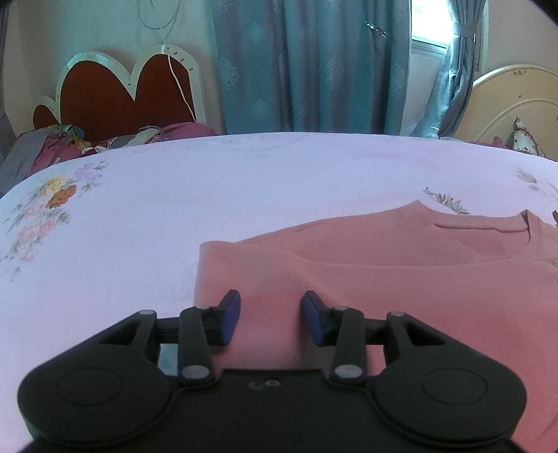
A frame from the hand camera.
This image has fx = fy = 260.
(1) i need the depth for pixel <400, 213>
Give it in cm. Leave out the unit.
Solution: 21.7
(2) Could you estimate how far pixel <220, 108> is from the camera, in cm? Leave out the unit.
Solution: 114.9
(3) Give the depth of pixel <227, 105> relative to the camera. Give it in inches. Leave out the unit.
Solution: 42.6
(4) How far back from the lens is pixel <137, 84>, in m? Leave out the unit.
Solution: 1.030
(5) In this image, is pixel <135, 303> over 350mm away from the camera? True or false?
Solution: false
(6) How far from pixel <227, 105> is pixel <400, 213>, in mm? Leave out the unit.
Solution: 1095
